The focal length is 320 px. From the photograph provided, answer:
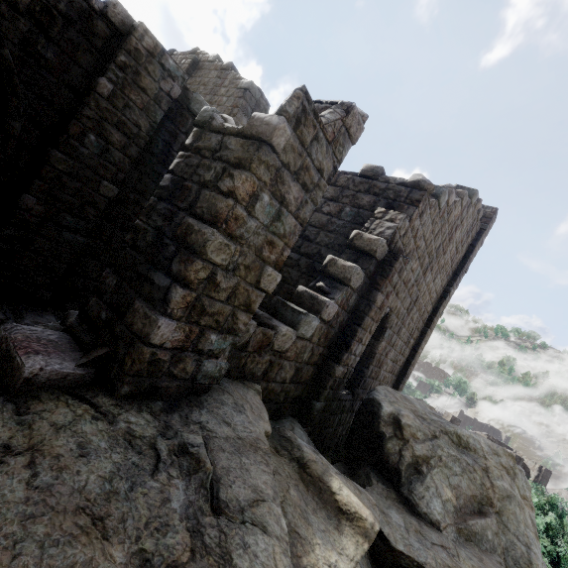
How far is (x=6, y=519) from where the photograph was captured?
171 cm

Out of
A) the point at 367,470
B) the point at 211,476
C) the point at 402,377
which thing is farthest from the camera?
the point at 402,377

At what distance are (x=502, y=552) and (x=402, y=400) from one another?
375cm

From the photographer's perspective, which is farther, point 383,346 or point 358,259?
point 383,346

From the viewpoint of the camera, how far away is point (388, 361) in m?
12.9

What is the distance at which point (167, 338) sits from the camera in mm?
3175

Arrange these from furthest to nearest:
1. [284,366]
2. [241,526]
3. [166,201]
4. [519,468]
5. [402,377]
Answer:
[402,377]
[519,468]
[284,366]
[166,201]
[241,526]

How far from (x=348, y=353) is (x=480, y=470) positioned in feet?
15.3

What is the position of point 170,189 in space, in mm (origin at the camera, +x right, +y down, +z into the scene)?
(-1316, -1105, 3670)

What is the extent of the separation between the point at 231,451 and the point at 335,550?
1.56m

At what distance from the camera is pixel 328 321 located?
6.77 meters

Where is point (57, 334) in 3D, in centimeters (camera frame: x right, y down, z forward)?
(-240, 53, 338)

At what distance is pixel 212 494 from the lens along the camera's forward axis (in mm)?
2563

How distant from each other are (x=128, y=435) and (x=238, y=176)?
101 inches

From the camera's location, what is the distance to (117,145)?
6.62m

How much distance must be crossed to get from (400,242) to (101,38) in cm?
786

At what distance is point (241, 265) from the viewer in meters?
3.59

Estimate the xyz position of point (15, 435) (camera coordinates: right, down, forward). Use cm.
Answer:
(-189, 106, 227)

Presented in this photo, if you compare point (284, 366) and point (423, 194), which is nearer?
point (284, 366)

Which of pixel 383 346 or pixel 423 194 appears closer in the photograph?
pixel 423 194

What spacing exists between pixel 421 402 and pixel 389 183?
6.28m

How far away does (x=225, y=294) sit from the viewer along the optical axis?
359 cm

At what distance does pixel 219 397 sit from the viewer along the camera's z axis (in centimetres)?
412
